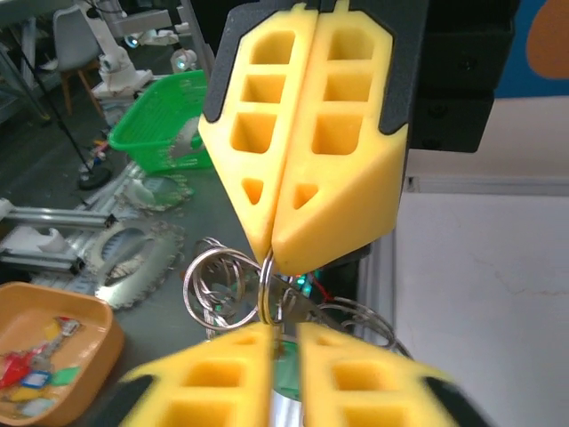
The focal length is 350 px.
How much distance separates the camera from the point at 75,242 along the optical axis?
70.3 centimetres

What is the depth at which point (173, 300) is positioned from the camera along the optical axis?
0.56 meters

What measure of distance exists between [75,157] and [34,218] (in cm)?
231.3

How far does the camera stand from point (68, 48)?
2837mm

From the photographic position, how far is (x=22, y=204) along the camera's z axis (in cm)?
236.7

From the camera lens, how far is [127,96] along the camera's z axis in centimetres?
114.1

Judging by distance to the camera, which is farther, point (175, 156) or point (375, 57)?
point (175, 156)

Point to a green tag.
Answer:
[287, 371]

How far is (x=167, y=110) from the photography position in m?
0.99

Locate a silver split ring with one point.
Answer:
(266,283)

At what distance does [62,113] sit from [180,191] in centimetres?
340.7

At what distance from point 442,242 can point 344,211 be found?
54.1 cm

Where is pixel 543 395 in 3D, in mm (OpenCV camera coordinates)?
(290, 202, 385)

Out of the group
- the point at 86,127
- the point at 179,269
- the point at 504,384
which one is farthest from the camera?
the point at 86,127

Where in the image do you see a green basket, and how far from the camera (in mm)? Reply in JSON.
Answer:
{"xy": [164, 116], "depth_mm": 981}

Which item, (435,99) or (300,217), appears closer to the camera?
(300,217)

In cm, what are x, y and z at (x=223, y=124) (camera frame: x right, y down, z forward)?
(-1.4, -2.2, 8.4)

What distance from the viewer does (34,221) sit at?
0.74 m

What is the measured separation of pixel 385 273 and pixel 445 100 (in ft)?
1.46

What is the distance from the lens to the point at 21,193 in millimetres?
2466

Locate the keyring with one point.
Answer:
(378,322)
